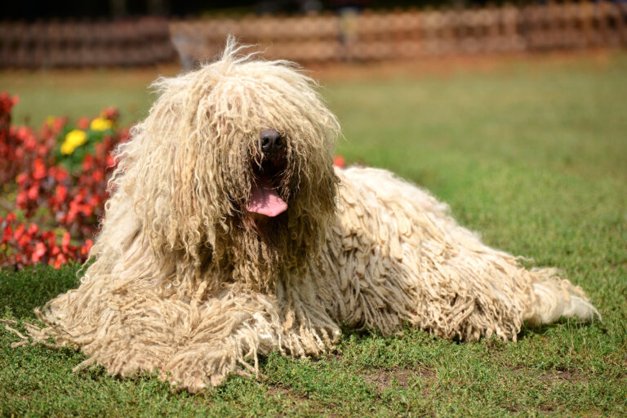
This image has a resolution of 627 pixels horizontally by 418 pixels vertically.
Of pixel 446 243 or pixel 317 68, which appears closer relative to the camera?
pixel 446 243

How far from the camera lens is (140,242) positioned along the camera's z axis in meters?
3.97

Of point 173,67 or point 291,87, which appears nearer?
point 291,87

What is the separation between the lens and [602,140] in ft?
35.3

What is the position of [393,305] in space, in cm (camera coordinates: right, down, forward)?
(50, 60, 445)

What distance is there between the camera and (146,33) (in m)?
22.2

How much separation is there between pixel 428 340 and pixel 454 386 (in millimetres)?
585

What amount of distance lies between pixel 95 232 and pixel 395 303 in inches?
109

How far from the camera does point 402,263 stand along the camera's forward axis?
4520 millimetres

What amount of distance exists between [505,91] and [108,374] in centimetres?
1469

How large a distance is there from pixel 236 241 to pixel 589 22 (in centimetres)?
2109

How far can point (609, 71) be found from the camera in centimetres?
1856

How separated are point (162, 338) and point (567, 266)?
11.3 ft

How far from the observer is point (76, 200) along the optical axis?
6113 millimetres

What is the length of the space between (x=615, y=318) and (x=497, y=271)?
0.87 metres

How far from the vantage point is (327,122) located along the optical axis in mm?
3840

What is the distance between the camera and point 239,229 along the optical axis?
370cm

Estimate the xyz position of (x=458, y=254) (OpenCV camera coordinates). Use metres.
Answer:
(0.95, 0.30, 4.68)

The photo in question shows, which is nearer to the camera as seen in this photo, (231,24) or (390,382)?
(390,382)

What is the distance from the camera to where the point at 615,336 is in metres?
4.47

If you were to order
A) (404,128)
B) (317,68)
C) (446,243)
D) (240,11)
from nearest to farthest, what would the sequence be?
(446,243) < (404,128) < (317,68) < (240,11)

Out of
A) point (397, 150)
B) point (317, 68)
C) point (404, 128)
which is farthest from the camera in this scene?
point (317, 68)

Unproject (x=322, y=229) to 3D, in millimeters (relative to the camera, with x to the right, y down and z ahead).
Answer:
(47, 109, 3916)
